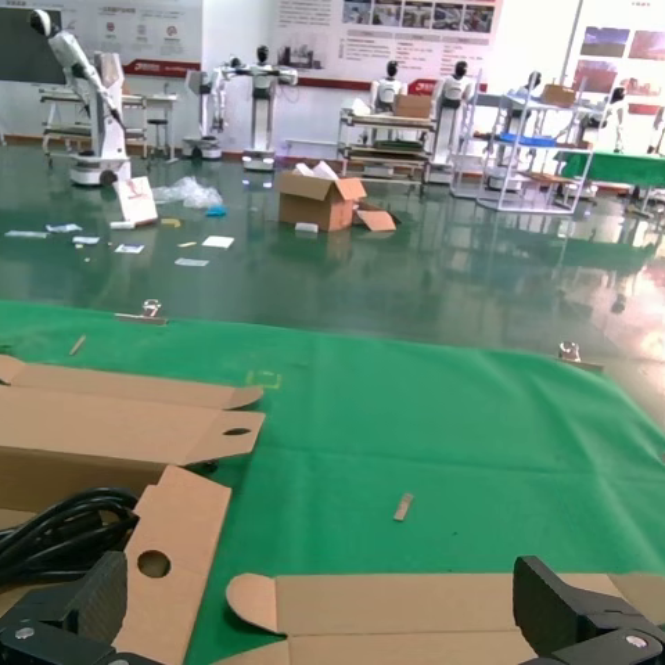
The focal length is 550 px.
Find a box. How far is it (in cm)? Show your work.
Location: (320, 201)
Endpoints: (280, 199), (353, 206)
Size in pixels = sqrt((353 - 280)^2 + (206 - 199)^2) = 73 px
Physical size ≈ 56.1 cm
Depth = focal length * physical size / size in pixels = 550 * 56.1 / 73 = 422.7 cm
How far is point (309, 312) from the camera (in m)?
2.799
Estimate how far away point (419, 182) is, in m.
5.561
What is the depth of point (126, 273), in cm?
307.6
